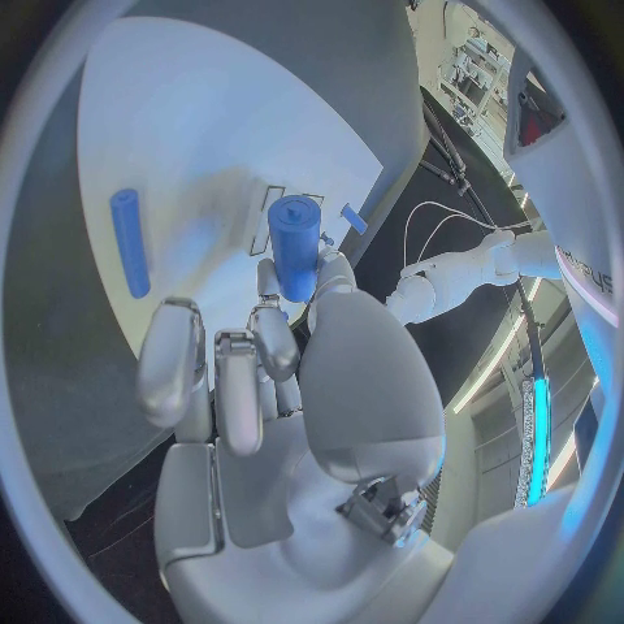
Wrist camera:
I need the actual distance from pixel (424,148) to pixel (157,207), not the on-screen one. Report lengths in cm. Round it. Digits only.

74

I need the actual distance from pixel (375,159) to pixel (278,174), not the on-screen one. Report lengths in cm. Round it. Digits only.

21

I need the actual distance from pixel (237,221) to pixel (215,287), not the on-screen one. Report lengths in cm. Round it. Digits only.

6

